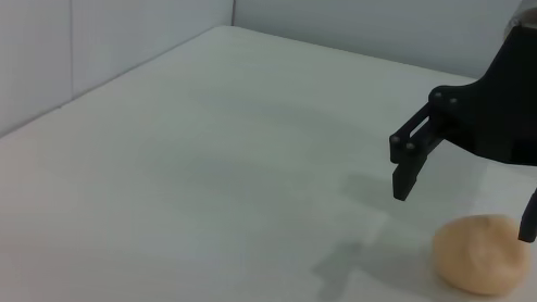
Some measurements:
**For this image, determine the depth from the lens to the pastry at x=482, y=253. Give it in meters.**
Around 0.450 meters.

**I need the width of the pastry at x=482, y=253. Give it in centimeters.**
Around 6.4 centimeters.

